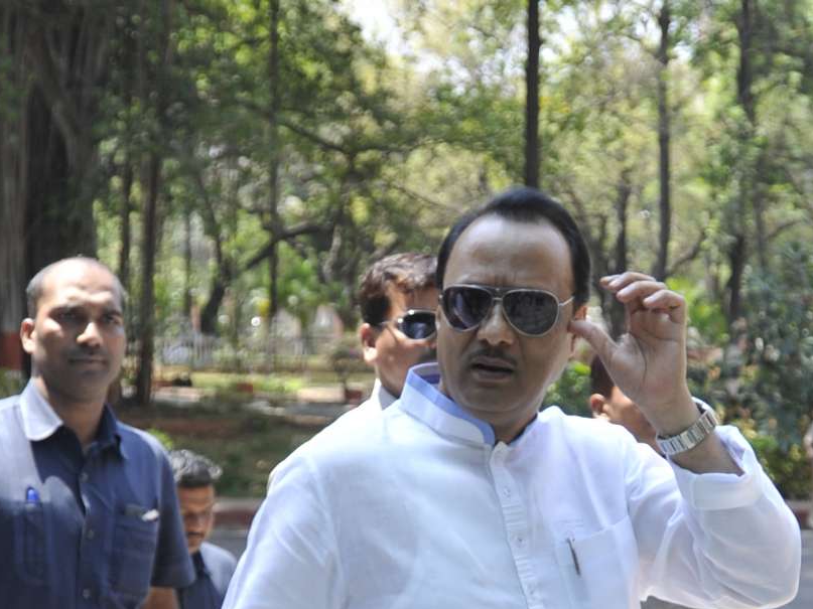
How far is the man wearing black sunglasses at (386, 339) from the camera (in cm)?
355.1
